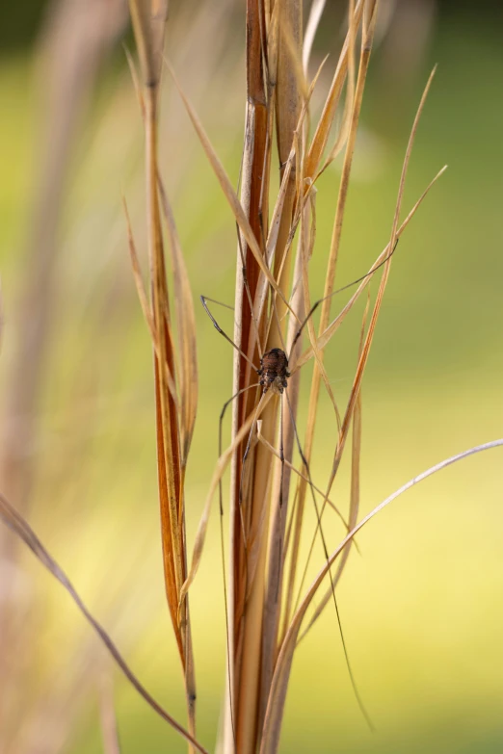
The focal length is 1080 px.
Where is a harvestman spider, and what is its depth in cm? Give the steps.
Position in the image: (277, 385)
Edge pixels: (231, 308), (370, 724)
Apparent size = sqrt((370 - 231)^2 + (724 - 308)^2) = 439 px
Actual size: about 5.6 cm
Depth = focal length * actual size / apparent size = 1080 * 5.6 / 439 = 13.8 cm
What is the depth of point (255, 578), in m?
0.141
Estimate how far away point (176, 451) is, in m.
0.131
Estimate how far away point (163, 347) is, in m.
0.127
